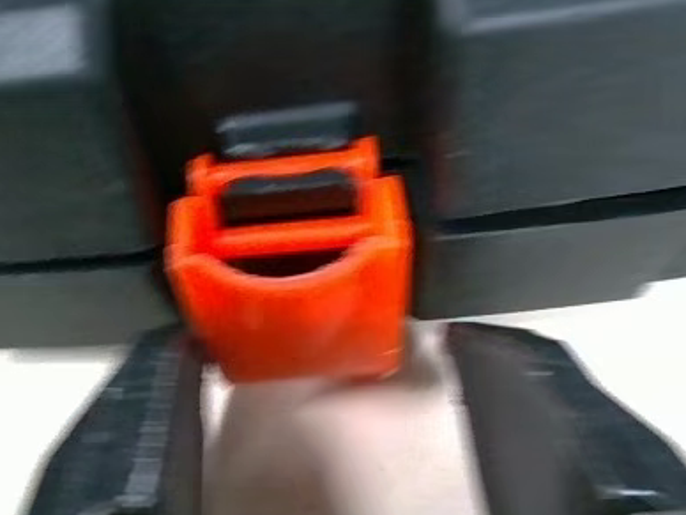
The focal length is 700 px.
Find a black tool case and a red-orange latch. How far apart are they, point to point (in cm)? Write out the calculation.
Black tool case: pixel (607, 91), depth ~ 7.2 cm
Red-orange latch: pixel (285, 298), depth ~ 8.2 cm
Offset across the image ~ 3.9 cm
Depth offset = 8.2 - 7.2 = 1.0 cm
Distance = sqrt(offset across the image**2 + depth offset**2) = sqrt(3.9**2 + 1.0**2) = 4.0 cm
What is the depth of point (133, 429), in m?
0.071
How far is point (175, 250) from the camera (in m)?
0.081
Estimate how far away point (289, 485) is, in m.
0.111
